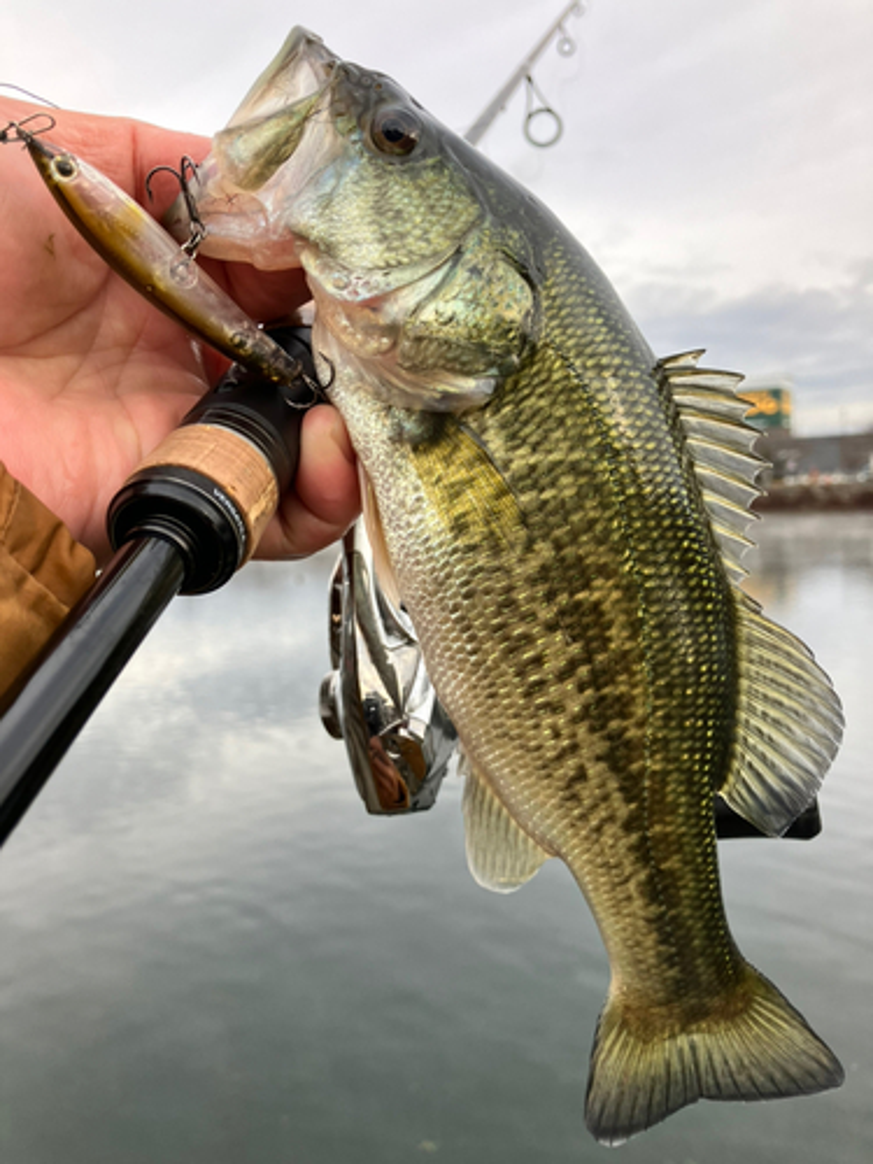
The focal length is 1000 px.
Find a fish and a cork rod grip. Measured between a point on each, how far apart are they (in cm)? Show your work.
Fish: at (550, 559), depth ≈ 23.1 cm
Cork rod grip: at (224, 473), depth ≈ 21.2 cm
Offset in the image plane ≈ 7.4 cm
Depth offset = 23.1 − 21.2 = 1.9 cm
Straight-line distance = √(offset in the image plane² + depth offset²) = √(7.4² + 1.9²) = 7.6 cm
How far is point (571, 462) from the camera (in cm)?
23.3
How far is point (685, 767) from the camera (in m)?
0.244
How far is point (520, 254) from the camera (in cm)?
23.8
